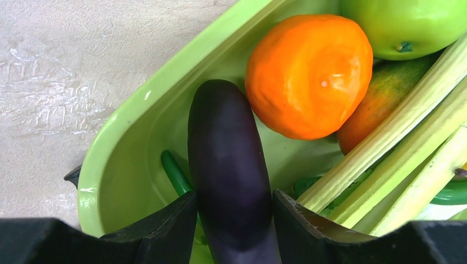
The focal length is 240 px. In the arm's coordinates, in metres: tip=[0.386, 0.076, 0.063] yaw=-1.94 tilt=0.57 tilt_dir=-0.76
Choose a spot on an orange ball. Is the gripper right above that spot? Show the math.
Orange ball: pixel (308, 71)
Going straight down, the gripper lands at: (233, 193)
Offset right in the image: about 0.036 m
Offset up in the image: about 0.072 m
Image right, in the arm's axes = (cos(yaw), sin(yaw)) = (cos(-1.94), sin(-1.94)) = (-0.361, -0.933)
Image up, in the arm's axes = (-sin(yaw), cos(yaw)) = (0.933, -0.361)
Move = offset right * image right + offset up * image up = 0.036 * (-0.361, -0.933) + 0.072 * (0.933, -0.361) = (0.054, -0.060) m
Target = tip + move = (0.386, 0.076) + (0.054, -0.060) = (0.440, 0.016) m
Length of the move = sqrt(0.054^2 + (-0.060)^2) = 0.081 m
Lined up (within 0.02 m)? 0.081 >= 0.02, so no
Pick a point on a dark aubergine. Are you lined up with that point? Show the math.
Dark aubergine: pixel (226, 137)
Going straight down, the gripper lands at: (233, 193)
Offset right in the image: about -0.008 m
Offset up in the image: about 0.039 m
Image right, in the arm's axes = (cos(yaw), sin(yaw)) = (cos(-1.94), sin(-1.94)) = (-0.361, -0.933)
Image up, in the arm's axes = (-sin(yaw), cos(yaw)) = (0.933, -0.361)
Move = offset right * image right + offset up * image up = -0.008 * (-0.361, -0.933) + 0.039 * (0.933, -0.361) = (0.039, -0.007) m
Target = tip + move = (0.386, 0.076) + (0.039, -0.007) = (0.425, 0.069) m
Length of the move = sqrt(0.039^2 + (-0.007)^2) = 0.040 m
Lined up (within 0.02 m)? 0.040 >= 0.02, so no
